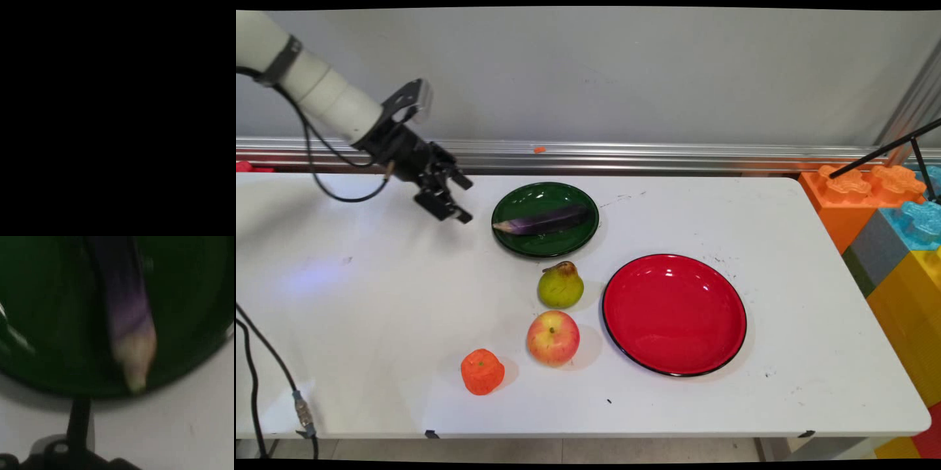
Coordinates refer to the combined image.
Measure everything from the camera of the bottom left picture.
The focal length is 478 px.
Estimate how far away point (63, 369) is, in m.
0.311
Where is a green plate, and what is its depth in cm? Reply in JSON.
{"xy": [5, 293], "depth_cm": 33.5}
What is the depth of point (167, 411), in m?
0.312
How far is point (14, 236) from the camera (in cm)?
35.0
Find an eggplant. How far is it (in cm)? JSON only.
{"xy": [112, 268], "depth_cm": 30.7}
